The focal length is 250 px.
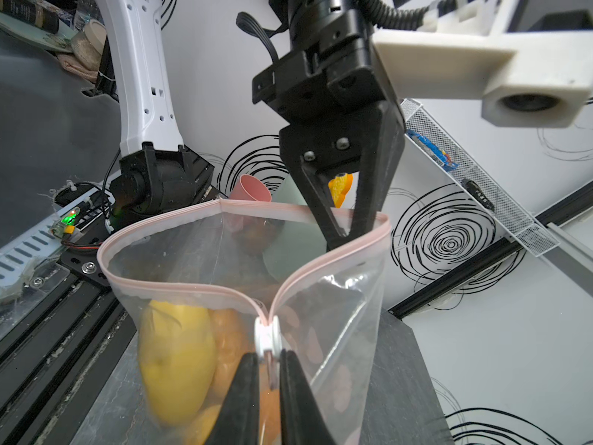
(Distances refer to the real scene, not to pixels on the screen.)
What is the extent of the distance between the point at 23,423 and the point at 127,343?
0.098m

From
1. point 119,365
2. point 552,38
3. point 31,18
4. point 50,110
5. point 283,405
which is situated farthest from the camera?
point 31,18

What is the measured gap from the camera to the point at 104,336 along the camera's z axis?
26.7 cm

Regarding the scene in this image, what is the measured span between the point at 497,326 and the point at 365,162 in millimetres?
754

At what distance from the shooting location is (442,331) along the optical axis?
75.8 centimetres

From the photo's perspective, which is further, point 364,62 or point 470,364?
point 470,364

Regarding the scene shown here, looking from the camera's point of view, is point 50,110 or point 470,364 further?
point 470,364

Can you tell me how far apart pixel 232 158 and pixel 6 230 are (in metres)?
0.442

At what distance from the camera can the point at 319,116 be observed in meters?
0.148

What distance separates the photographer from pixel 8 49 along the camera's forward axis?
16.23 inches

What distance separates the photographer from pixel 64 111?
0.415 meters

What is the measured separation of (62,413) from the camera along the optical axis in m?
0.210

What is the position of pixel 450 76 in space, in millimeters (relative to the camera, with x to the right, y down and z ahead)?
(73, -66, 129)

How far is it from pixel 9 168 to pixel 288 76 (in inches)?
16.52

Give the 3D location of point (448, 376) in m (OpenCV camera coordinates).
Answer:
(0.380, 0.366, 0.684)

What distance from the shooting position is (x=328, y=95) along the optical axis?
13.3cm

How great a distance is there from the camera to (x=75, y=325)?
0.255 meters
